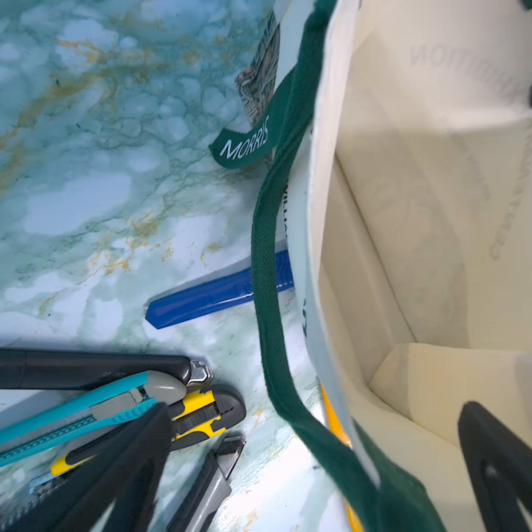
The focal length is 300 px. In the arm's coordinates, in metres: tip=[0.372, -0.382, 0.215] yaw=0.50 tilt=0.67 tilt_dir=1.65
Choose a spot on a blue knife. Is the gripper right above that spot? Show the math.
Blue knife: at (202, 295)
Going straight down, the gripper lands at: (246, 335)
Offset right in the picture ≈ -0.041 m
Offset up in the picture ≈ 0.036 m
Picture right, in the arm's axes = (cos(yaw), sin(yaw)) = (cos(0.50), sin(0.50)) = (0.878, 0.479)
Picture up, in the arm's axes = (-sin(yaw), cos(yaw)) = (-0.479, 0.878)
Move = offset right × picture right + offset up × picture up = -0.041 × (0.878, 0.479) + 0.036 × (-0.479, 0.878) = (-0.053, 0.012) m
New position = tip + move = (0.372, -0.382) + (-0.053, 0.012) = (0.319, -0.370) m
Distance to move = √((-0.053)² + 0.012²) = 0.054 m
Lined up (within 0.02 m)? 0.054 ≥ 0.02, so no
